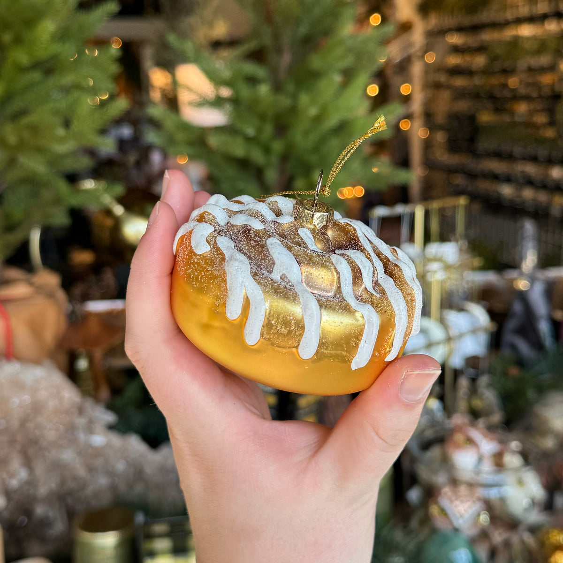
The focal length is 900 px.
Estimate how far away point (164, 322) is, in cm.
33.2
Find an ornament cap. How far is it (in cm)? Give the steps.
Pixel: (313, 213)
Endpoints: (293, 209), (334, 217)
Size in the image = √((334 − 293)² + (217 − 209)²) = 42 px
Physical size ≈ 1.5 cm
Depth = focal length × physical size / size in the image = 900 × 1.5 / 42 = 32.1 cm
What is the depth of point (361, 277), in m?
0.320
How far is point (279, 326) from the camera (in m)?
0.311
